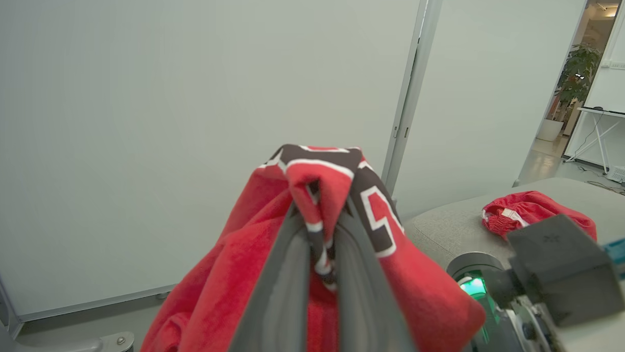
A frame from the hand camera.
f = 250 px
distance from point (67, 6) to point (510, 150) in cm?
approximately 158.4cm

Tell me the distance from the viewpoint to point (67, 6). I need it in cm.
approximately 35.1cm

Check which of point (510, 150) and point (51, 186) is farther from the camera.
point (510, 150)

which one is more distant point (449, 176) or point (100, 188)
point (449, 176)

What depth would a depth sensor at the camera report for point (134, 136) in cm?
approximately 47.1cm

